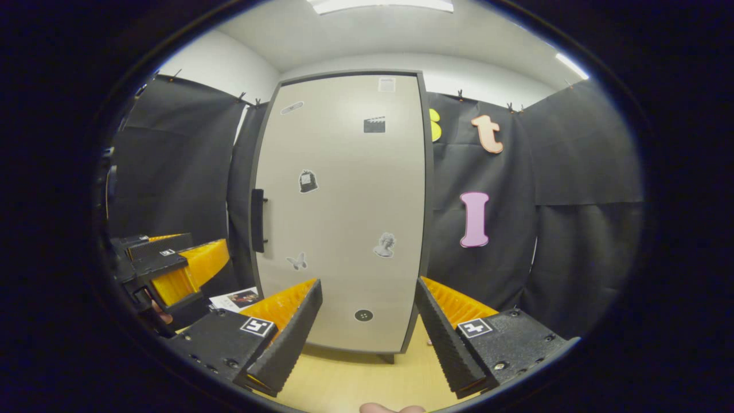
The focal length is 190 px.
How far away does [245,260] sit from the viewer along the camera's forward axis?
2.649ft

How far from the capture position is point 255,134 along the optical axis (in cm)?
84.0

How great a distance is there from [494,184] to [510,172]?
0.139m

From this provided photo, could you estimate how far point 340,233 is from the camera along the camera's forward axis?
0.257 m

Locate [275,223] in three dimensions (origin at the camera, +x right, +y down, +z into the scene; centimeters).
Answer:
(-14.6, 2.3, 26.3)

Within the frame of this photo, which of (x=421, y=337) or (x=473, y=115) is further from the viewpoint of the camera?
(x=473, y=115)

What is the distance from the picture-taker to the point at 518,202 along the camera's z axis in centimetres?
68.6

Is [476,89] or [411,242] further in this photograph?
[476,89]

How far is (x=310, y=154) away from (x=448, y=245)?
0.709 m

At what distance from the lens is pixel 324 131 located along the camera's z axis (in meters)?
0.259

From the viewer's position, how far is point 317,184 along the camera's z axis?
25.9 centimetres

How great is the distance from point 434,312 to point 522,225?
3.059 ft

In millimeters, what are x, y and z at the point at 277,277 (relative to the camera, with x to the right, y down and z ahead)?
(-153, 128, 263)

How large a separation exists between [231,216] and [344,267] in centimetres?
90.8

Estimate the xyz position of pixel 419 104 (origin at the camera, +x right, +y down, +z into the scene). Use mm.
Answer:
(83, -196, 243)

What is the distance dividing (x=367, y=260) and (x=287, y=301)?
0.538 feet

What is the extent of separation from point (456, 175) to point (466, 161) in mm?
103

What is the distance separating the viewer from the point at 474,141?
2.486 ft

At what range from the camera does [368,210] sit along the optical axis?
254mm

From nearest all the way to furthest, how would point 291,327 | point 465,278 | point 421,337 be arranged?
point 291,327, point 421,337, point 465,278

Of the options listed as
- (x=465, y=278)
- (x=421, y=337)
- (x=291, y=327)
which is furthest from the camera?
(x=465, y=278)

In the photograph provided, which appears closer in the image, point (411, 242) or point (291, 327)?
point (291, 327)

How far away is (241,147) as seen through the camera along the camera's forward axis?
2.680 feet
